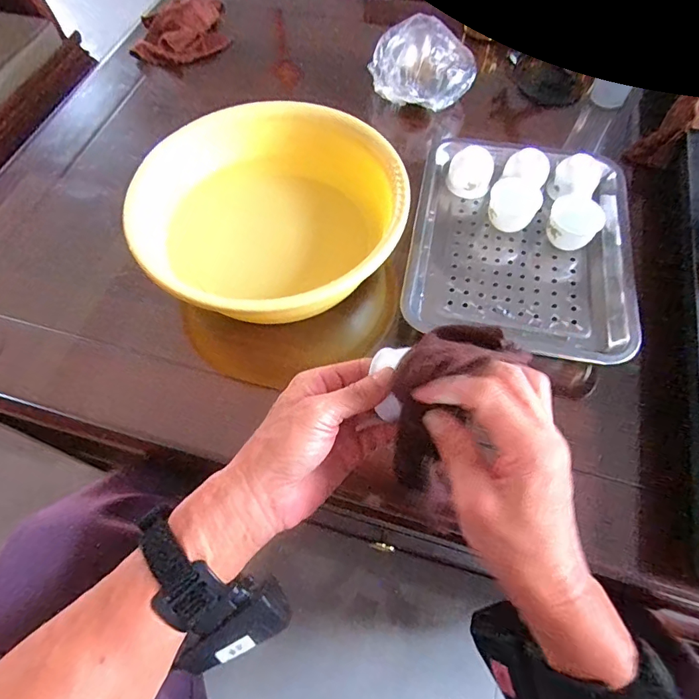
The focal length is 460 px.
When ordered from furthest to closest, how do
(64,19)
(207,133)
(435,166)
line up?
(64,19) > (435,166) > (207,133)

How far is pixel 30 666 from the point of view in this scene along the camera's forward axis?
0.831 ft

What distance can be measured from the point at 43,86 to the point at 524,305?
114.8 centimetres

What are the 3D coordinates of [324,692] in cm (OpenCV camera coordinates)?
(-4.3, 59.8, 80.9)

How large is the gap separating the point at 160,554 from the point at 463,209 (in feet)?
1.578

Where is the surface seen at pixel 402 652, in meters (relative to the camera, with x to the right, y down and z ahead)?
(0.096, 0.542, 0.828)

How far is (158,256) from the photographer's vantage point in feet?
1.608

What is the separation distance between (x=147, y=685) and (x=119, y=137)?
0.682 metres

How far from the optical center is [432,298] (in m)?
0.503

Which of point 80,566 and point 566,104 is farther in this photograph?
point 566,104

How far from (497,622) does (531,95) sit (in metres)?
0.755

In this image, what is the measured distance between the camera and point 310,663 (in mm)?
833

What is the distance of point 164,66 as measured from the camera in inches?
29.31

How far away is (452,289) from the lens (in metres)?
0.510

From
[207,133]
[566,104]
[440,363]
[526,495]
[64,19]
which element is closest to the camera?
[526,495]

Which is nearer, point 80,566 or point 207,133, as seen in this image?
point 80,566

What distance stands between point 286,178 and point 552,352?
361mm

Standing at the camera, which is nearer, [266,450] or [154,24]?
[266,450]

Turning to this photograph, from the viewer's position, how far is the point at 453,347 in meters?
0.286

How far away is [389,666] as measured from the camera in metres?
0.822

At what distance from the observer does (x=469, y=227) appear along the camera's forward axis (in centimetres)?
55.2

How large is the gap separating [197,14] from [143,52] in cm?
11.6

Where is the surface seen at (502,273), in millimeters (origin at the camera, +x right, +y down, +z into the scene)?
(172, -85, 521)
